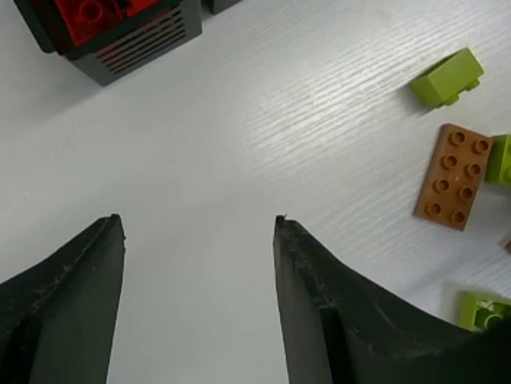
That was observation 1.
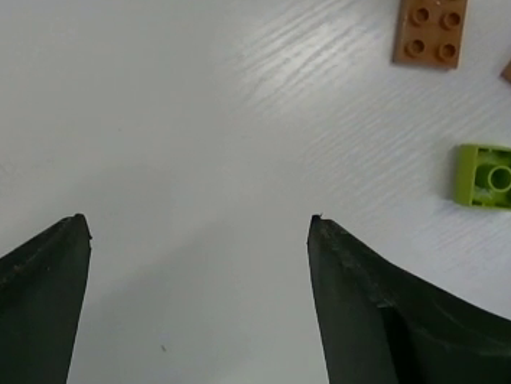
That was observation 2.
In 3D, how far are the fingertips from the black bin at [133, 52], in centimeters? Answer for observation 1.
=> 19
